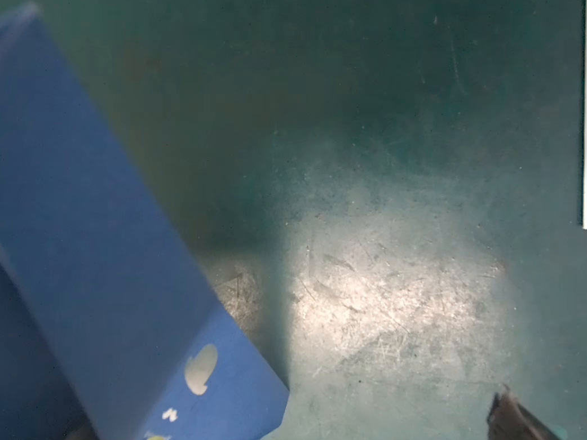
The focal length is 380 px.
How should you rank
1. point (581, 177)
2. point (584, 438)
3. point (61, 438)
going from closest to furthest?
point (61, 438) < point (581, 177) < point (584, 438)

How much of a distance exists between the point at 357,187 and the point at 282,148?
0.043 meters

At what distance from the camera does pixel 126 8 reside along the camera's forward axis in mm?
191

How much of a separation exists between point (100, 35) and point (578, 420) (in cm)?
31.5

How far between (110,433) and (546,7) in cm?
21.5

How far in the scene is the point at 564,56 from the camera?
0.549ft

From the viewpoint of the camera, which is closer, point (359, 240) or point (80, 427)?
point (80, 427)

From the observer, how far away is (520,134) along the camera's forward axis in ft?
0.580

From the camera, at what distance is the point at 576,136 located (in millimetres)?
174

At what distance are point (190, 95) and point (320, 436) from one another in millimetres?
195

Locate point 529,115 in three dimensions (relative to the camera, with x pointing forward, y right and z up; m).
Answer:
(0.175, 0.110, 0.046)

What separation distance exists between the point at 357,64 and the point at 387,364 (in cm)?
14.9

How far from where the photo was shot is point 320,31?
18.0cm

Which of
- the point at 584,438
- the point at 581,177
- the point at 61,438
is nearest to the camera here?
the point at 61,438

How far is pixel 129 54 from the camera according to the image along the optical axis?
196 mm

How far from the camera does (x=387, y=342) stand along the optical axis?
0.685 feet

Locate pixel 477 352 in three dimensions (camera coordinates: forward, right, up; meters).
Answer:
(0.203, 0.098, -0.065)

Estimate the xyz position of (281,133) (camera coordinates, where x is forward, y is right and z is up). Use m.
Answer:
(0.193, -0.006, 0.042)

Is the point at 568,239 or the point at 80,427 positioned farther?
the point at 568,239

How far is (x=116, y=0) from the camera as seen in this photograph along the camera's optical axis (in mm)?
191

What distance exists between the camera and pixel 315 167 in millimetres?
194

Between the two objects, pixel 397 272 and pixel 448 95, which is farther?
pixel 397 272

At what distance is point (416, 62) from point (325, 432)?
0.196 m
